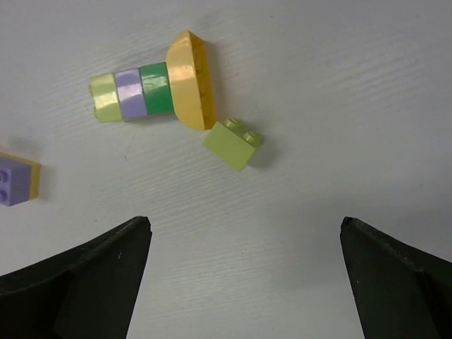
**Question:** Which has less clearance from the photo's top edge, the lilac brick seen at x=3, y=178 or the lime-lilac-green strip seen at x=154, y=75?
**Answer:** the lime-lilac-green strip

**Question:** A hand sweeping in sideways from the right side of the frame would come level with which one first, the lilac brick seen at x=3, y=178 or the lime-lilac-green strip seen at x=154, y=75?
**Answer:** the lime-lilac-green strip

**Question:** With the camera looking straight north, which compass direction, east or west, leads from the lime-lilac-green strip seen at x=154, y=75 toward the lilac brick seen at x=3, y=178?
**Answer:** west

